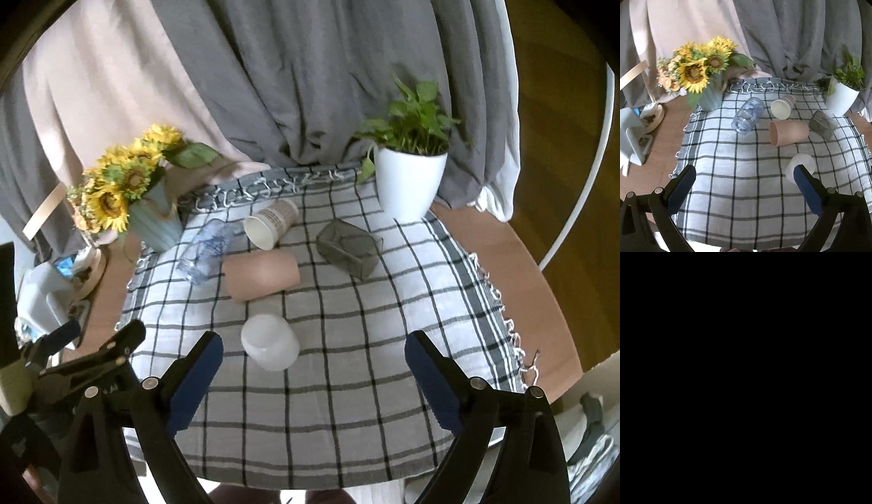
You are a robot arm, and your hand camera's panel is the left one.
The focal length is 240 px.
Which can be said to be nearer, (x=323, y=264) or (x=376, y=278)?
(x=376, y=278)

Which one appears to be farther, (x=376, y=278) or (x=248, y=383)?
(x=376, y=278)

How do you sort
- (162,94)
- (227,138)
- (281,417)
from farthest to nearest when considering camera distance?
1. (227,138)
2. (162,94)
3. (281,417)

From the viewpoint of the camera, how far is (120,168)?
0.977ft

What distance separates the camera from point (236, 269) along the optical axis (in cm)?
33.5

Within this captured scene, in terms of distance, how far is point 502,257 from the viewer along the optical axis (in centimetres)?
37.2

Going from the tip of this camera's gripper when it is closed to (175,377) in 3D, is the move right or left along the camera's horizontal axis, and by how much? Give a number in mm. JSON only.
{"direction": "left", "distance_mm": 54}

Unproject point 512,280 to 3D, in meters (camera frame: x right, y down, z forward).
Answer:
(0.379, 0.026, 0.336)

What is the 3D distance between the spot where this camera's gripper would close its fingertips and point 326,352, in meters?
0.20

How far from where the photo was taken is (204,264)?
1.265 feet

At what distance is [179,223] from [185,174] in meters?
0.13

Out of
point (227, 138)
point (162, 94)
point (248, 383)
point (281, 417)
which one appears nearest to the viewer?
point (281, 417)

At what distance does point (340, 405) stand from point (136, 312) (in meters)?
0.42

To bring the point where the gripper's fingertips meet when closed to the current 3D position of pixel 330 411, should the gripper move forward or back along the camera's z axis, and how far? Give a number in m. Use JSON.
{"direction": "forward", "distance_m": 0.131}

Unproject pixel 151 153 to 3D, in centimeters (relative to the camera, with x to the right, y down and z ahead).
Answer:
(-30.4, -21.1, 33.6)

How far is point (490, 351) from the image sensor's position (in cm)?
26.6

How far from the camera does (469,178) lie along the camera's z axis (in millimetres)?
406

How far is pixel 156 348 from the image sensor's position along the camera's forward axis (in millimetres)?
335

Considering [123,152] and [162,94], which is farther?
[162,94]

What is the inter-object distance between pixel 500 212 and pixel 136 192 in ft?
2.47

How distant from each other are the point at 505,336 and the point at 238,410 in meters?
0.41

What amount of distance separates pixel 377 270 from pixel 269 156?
1.228ft

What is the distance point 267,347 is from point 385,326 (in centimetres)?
17.0

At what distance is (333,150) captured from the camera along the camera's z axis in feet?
1.64

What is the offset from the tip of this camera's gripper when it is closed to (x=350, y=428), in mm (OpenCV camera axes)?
(45, 161, 113)

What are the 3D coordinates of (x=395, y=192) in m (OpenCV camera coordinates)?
(0.153, -0.137, 0.410)

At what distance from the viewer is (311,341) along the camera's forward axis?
12.78 inches
